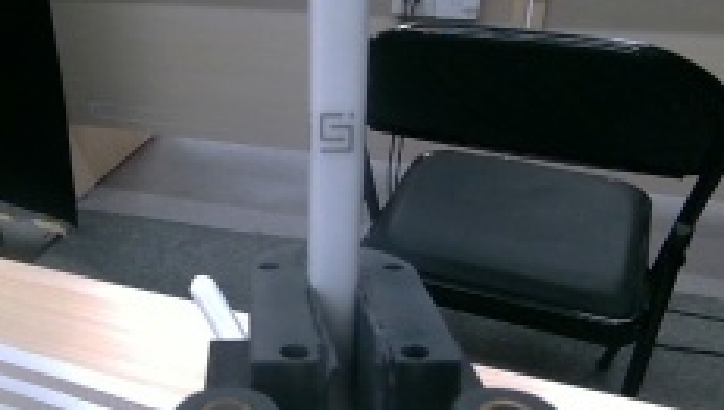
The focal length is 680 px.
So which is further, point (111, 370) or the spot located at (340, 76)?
Point (111, 370)
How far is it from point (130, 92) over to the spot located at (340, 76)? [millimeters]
About 1787 millimeters
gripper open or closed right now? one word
Closed
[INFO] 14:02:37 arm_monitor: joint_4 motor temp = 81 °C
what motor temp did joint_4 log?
81 °C
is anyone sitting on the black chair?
No, the chair is empty.
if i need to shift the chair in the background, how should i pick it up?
Hold it firmly by its frame and keep your fingers clear of the folding joints.
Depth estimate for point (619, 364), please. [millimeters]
About 1407 millimeters
